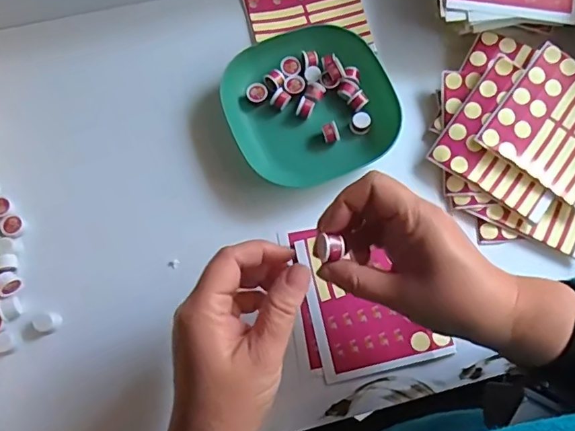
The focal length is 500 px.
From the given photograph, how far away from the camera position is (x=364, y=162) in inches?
16.50

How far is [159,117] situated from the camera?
0.478 meters

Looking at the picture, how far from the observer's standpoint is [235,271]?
28.5 cm

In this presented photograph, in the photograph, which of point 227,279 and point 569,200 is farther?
point 569,200

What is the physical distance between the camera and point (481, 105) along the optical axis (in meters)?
0.408

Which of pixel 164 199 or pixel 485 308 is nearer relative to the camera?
pixel 485 308

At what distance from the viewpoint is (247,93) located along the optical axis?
0.425 meters

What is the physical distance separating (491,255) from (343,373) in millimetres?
154

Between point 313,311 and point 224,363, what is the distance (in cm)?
13.7

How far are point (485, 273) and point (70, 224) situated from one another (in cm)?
33.3

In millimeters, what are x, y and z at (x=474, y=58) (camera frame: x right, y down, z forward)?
(164, -138, 425)

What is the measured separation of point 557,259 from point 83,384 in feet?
1.250

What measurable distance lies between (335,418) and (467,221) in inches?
7.36

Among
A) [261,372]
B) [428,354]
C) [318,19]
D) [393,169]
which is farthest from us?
[318,19]

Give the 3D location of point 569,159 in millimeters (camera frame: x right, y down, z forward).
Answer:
(229, -45, 391)

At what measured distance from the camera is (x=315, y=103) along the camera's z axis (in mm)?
427

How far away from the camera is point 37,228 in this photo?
41.3cm

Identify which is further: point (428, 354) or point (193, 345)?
point (428, 354)

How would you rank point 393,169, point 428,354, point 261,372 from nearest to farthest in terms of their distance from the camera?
point 261,372 < point 428,354 < point 393,169

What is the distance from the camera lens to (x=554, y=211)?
0.392 m

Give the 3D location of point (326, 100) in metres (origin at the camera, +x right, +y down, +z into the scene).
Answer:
(0.034, -0.100, 0.431)

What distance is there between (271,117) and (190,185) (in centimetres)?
10.9

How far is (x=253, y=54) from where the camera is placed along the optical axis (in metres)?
0.432
